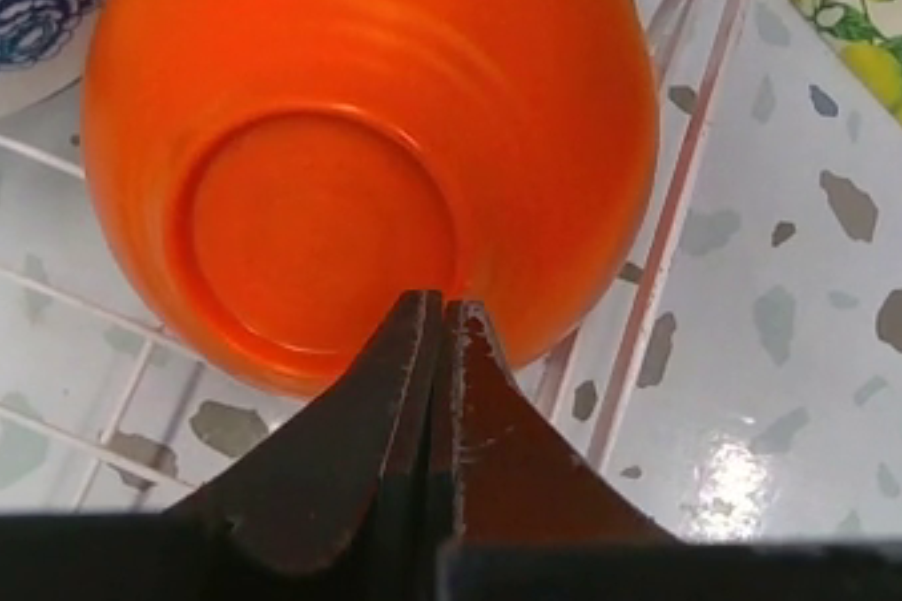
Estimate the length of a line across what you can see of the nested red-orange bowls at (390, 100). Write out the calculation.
Actual size ~ 10.0 cm
Endpoints: (85, 146), (651, 61)
Size in the image = sqrt((651 - 85)**2 + (146 - 61)**2) = 572 px
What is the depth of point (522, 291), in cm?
17.2
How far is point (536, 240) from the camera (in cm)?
16.8
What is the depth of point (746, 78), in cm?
30.5
